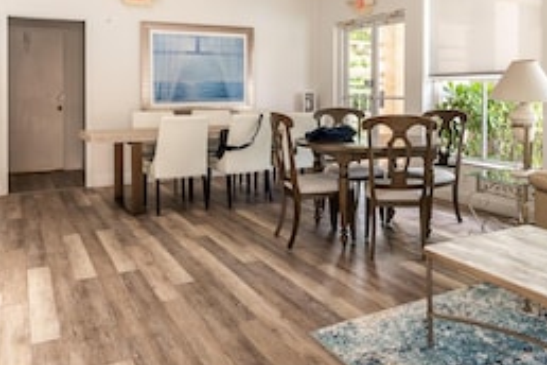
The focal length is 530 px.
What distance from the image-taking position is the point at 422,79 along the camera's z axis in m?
5.37

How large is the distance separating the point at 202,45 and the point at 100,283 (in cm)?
408

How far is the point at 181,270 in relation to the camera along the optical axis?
11.7ft

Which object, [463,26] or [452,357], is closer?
[452,357]

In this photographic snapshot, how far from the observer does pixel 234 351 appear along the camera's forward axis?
2499mm

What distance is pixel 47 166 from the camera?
7791 mm

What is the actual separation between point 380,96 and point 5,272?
4100 millimetres

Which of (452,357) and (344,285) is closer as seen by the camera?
(452,357)

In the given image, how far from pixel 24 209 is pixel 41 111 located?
256 centimetres

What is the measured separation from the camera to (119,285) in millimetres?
3377

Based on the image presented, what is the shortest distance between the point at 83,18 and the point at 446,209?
449 centimetres

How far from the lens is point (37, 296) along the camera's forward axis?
332 cm

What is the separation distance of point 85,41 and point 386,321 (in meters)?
5.04

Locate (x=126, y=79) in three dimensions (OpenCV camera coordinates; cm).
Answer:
(-166, -126, 654)

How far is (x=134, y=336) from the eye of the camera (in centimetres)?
273

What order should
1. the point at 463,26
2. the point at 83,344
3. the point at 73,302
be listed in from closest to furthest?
the point at 83,344 < the point at 73,302 < the point at 463,26

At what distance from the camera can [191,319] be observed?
112 inches

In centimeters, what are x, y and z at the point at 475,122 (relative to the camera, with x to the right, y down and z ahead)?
(201, -59, 492)

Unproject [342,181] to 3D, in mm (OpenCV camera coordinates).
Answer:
(520, -23, 3804)

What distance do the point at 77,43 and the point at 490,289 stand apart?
19.4 feet

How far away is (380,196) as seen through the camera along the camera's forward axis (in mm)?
3594

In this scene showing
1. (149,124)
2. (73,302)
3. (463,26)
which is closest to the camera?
(73,302)
